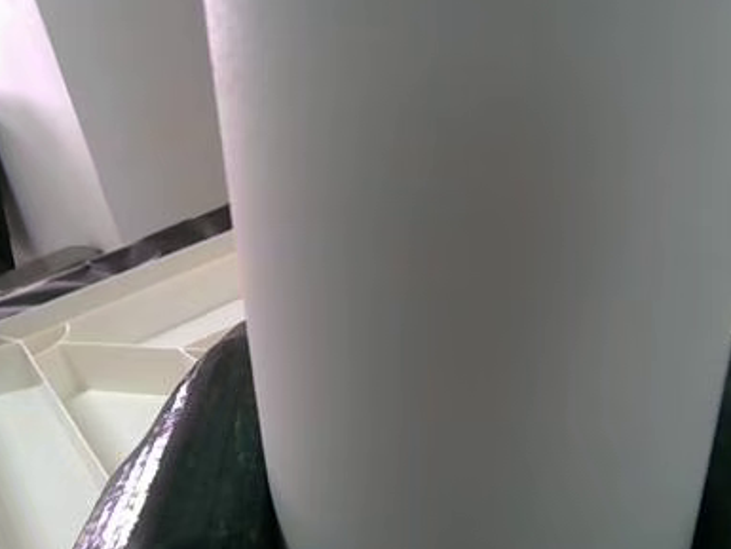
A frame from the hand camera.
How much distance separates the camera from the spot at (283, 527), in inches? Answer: Roughly 2.5 in
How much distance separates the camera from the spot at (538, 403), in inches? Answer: Roughly 2.1 in
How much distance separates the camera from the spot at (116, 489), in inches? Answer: Roughly 2.4 in
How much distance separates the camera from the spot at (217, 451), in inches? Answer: Roughly 2.5 in
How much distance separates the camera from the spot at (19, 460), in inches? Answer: Roughly 16.5 in
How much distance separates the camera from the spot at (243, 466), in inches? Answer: Roughly 2.5 in
